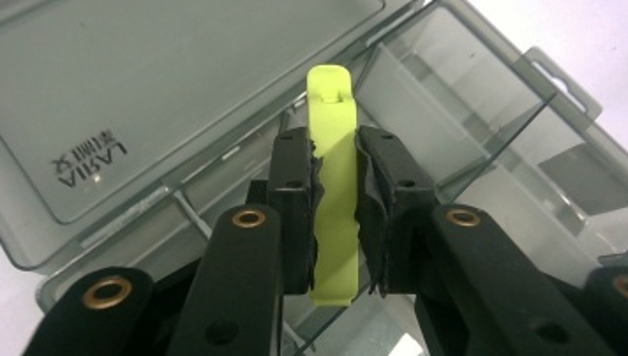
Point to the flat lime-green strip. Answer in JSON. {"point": [334, 185]}
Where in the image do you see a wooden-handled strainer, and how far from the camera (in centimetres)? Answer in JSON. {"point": null, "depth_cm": null}
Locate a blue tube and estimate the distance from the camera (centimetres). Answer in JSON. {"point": null, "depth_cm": null}
